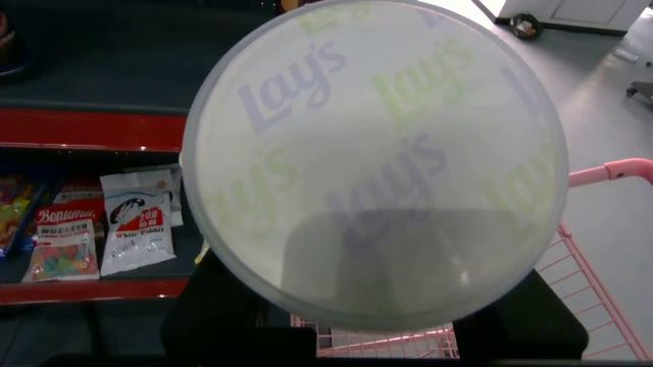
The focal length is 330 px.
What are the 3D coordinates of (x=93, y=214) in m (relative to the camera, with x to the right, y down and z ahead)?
(-0.465, 0.058, 0.678)

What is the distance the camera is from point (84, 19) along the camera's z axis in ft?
1.55

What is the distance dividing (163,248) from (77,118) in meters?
0.39

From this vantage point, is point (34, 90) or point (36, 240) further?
point (36, 240)

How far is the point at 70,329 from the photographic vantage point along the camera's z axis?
944 millimetres

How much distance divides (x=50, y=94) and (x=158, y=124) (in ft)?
0.37

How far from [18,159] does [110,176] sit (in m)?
0.23

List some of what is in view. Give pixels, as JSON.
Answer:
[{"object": "pale-lidded can", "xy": [378, 153]}, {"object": "pink cart", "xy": [608, 297]}]

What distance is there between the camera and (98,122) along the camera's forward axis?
1.144 feet

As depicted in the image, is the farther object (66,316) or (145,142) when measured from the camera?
(66,316)

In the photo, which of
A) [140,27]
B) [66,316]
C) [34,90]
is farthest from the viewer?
[66,316]

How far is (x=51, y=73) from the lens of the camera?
14.81 inches

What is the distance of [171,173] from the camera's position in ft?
2.48

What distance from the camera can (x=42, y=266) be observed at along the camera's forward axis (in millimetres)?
636

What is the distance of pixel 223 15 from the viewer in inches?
21.61

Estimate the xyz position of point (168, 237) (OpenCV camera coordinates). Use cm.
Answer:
(-31.6, 10.6, 68.8)

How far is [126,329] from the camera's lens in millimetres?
957

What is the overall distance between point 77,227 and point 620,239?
7.300 ft
